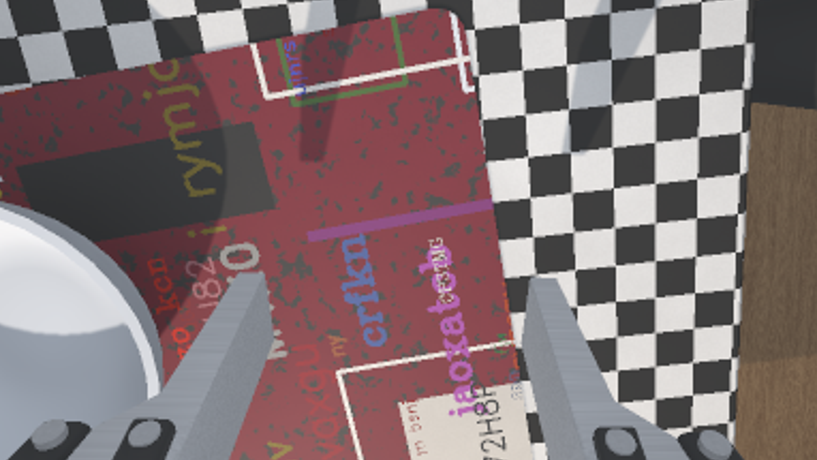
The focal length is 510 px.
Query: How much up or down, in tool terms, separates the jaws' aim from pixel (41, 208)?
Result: Up: 13 millimeters
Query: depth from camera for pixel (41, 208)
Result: 150 millimeters
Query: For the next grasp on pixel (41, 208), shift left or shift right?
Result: Left
